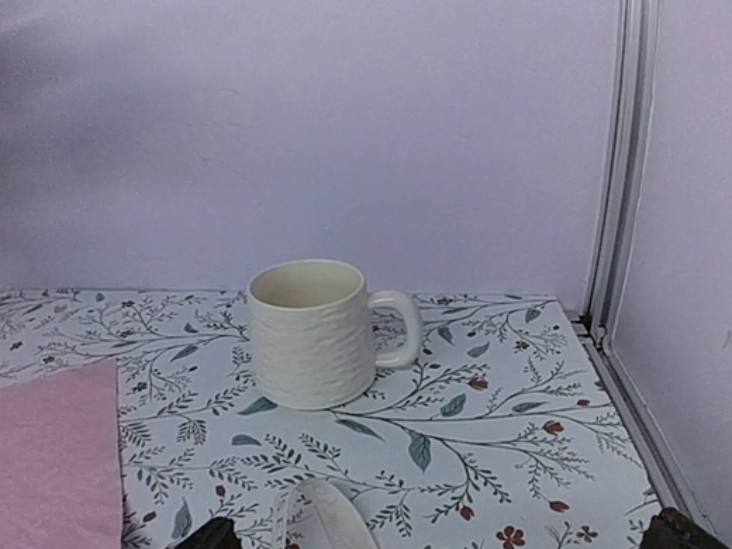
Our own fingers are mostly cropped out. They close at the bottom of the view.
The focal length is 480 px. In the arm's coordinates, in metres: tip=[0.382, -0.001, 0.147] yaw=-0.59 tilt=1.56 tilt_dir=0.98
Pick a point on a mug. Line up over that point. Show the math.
Mug: pixel (317, 359)
Going straight down, the gripper lands: below the image
Gap right in the image ≈ -0.082 m
Gap up in the image ≈ 0.212 m
Image right, in the arm's axes = (cos(yaw), sin(yaw)) = (cos(-0.59), sin(-0.59)) = (0.831, -0.556)
Image up, in the arm's axes = (-sin(yaw), cos(yaw)) = (0.556, 0.831)
Move = gap right · image right + gap up · image up = -0.082 · (0.831, -0.556) + 0.212 · (0.556, 0.831) = (0.050, 0.222) m
New position = tip + move = (0.382, -0.001) + (0.050, 0.222) = (0.432, 0.221) m
Length of the move = √(0.050² + 0.222²) = 0.228 m
Lined up before the move (within 0.02 m)? 0.228 ≥ 0.02, so no
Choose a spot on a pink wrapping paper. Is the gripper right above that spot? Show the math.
Pink wrapping paper: pixel (51, 437)
Going straight down, the gripper lands: below the image
Gap right in the image ≈ -0.301 m
Gap up in the image ≈ 0.145 m
Image right, in the arm's axes = (cos(yaw), sin(yaw)) = (cos(-0.59), sin(-0.59)) = (0.831, -0.556)
Image up, in the arm's axes = (-sin(yaw), cos(yaw)) = (0.556, 0.831)
Move = gap right · image right + gap up · image up = -0.301 · (0.831, -0.556) + 0.145 · (0.556, 0.831) = (-0.170, 0.288) m
New position = tip + move = (0.382, -0.001) + (-0.170, 0.288) = (0.212, 0.287) m
Length of the move = √((-0.170)² + 0.288²) = 0.334 m
Lined up (within 0.02 m)? 0.334 ≥ 0.02, so no
